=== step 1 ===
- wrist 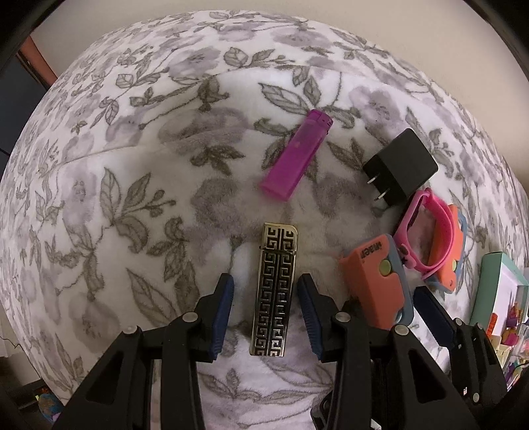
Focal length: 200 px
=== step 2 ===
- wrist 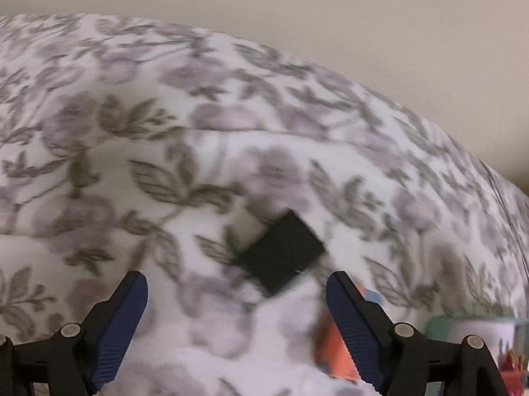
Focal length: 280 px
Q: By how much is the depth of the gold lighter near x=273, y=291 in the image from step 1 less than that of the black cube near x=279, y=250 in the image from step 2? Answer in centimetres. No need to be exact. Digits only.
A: 7
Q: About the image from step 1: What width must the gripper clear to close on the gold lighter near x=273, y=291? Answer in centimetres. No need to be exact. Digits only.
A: 2
